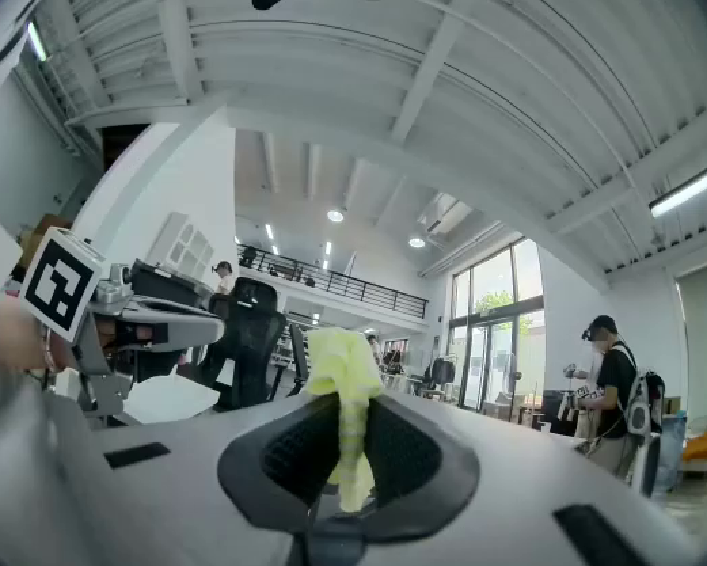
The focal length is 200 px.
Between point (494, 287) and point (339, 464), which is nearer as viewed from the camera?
point (339, 464)

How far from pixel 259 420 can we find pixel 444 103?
185.3 cm

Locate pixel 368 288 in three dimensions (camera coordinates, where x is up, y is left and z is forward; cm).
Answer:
(-18.9, -50.9, 697.0)

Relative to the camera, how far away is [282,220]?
660.6 centimetres

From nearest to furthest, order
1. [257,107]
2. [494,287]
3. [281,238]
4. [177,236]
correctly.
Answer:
[257,107] → [177,236] → [494,287] → [281,238]

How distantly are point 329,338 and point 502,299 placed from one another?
19.328 ft

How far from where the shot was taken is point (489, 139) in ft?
4.144

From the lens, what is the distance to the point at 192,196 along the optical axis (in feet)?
6.701

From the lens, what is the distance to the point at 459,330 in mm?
5757

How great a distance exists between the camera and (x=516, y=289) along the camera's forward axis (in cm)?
419.7

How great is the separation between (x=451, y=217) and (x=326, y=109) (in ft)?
16.593

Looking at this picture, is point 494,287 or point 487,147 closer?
point 487,147

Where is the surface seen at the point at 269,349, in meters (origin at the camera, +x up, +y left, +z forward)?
(-0.410, 0.522, 1.185)

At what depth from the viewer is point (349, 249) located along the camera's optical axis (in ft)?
22.889

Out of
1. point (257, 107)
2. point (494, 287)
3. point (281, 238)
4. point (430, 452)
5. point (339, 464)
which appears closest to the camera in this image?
point (430, 452)

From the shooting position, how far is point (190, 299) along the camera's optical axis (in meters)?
1.127

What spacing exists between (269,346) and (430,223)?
212.66 inches

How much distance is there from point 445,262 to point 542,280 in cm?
338.6

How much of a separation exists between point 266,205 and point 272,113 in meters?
5.900

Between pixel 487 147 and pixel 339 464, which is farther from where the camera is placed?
pixel 487 147

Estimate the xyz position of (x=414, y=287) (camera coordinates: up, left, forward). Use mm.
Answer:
(-148, -2225, 7282)

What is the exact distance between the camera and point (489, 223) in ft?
15.710

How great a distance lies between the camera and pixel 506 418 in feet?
8.762
